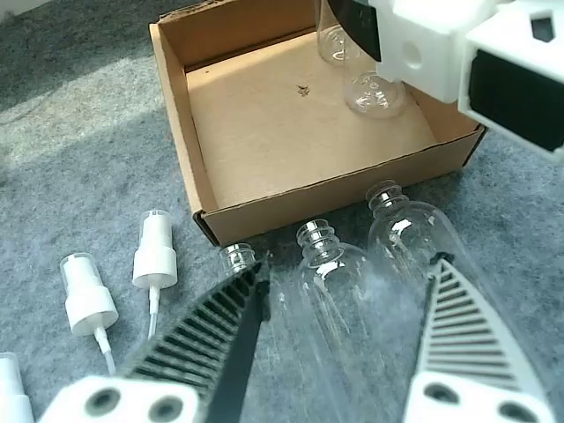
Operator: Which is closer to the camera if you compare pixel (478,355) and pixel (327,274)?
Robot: Between pixel (327,274) and pixel (478,355), the nearer to the camera turns out to be pixel (478,355).
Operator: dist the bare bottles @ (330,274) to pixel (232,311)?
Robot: The segment joining the bare bottles @ (330,274) and pixel (232,311) has a length of 9.1 centimetres.
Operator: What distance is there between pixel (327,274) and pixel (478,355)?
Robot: As the crow flies, pixel (327,274) to pixel (478,355) is 11.2 centimetres.
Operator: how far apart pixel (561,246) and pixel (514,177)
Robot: The segment joining pixel (561,246) and pixel (514,177) has a length of 4.4 centimetres.
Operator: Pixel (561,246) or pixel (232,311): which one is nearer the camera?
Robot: Comparing pixel (561,246) with pixel (232,311), the nearer to the camera is pixel (232,311).
